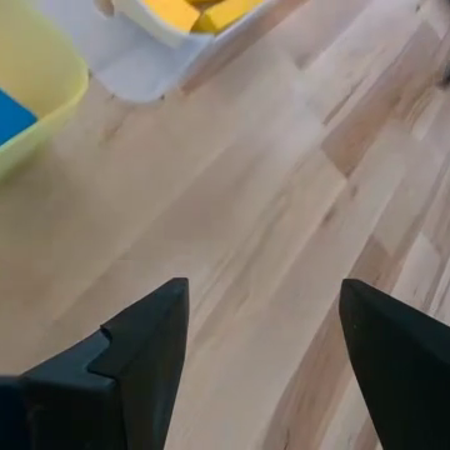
**Is the yellow block seen at (209, 25) on the left or right of the gripper as seen in the photo?**
I'm going with left.

**In the gripper's frame of reference, is the yellow block seen at (209, 25) up or down from the jaws' axis, and how much?**
The yellow block seen at (209, 25) is 91 millimetres up.

**From the fingertips, how far forward (along the gripper axis) is the yellow block seen at (209, 25)?**
205 millimetres forward.

